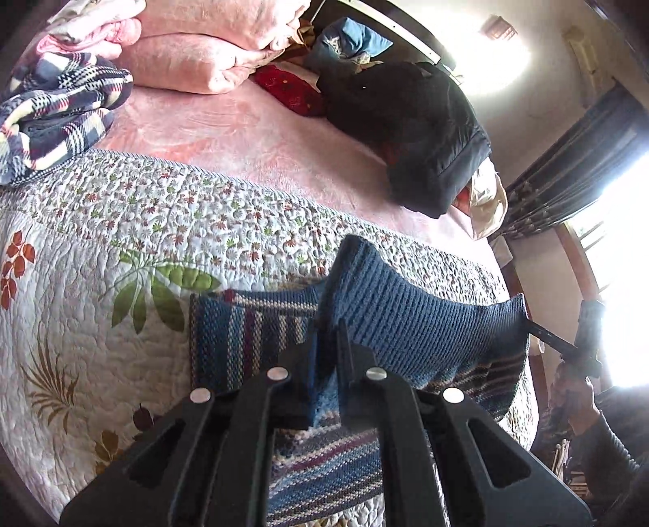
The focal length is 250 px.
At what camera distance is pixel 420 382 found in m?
0.188

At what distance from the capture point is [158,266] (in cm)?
23.9

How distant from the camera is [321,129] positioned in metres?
0.598

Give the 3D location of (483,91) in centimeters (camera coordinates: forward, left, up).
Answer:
(133.3, -127.2, 141.1)

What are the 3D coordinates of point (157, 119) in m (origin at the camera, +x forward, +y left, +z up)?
(0.331, 0.319, 0.278)

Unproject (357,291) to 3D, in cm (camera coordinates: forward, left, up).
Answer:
(16.2, -2.1, -1.7)

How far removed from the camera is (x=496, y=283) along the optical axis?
70.7 cm

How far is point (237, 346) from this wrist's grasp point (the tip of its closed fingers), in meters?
0.138

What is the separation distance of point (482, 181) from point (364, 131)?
1.381 feet

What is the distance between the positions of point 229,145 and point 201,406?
44.8 centimetres

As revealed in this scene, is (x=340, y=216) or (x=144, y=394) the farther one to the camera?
(x=340, y=216)

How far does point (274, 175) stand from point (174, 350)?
0.327m

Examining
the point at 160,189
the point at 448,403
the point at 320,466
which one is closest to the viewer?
the point at 448,403

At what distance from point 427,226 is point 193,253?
0.551 meters

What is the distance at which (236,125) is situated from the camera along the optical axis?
0.431m

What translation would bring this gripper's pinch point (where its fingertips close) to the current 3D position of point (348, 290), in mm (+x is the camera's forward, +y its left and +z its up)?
(28, -14, 19)

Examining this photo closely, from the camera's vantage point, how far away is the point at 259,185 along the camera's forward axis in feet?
1.238

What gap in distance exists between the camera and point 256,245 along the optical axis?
32.2 centimetres

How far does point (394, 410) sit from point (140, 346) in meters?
0.251

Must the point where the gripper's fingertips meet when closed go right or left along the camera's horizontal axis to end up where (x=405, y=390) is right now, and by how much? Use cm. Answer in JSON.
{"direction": "right", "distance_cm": 2.5}

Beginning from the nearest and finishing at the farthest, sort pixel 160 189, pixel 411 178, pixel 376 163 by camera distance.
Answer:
1. pixel 160 189
2. pixel 411 178
3. pixel 376 163

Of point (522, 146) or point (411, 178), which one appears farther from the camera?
point (522, 146)

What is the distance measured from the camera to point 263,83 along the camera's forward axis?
57.2cm

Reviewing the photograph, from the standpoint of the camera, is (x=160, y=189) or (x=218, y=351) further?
(x=160, y=189)

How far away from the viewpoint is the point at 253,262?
309 millimetres

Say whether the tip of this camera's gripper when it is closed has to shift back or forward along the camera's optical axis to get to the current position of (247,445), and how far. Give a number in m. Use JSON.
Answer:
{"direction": "back", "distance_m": 0.084}

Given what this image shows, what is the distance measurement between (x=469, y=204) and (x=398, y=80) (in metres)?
0.461
